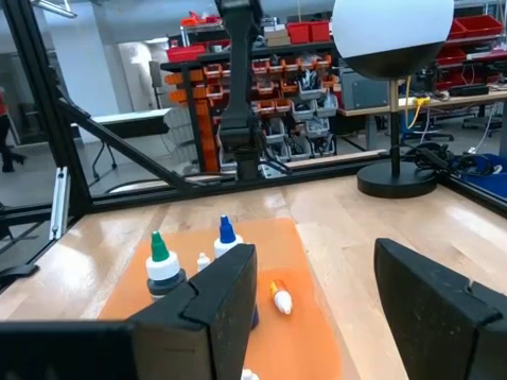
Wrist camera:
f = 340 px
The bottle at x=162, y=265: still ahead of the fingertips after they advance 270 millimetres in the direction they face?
no
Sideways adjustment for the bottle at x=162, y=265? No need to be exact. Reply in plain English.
About 125 millimetres left, I think.
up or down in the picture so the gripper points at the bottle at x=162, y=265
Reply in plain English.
Down in the wrist-cam view.
